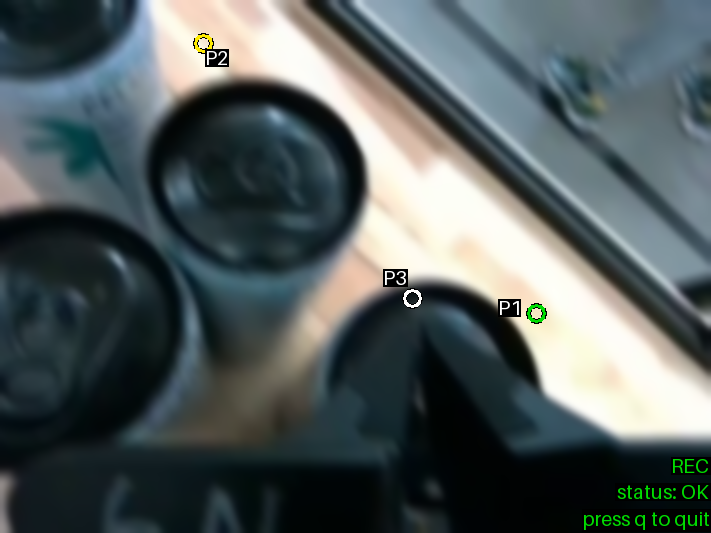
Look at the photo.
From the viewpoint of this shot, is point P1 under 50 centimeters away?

Yes.

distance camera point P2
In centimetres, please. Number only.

36.2

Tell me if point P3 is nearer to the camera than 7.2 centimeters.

No.

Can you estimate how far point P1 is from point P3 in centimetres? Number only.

26.2

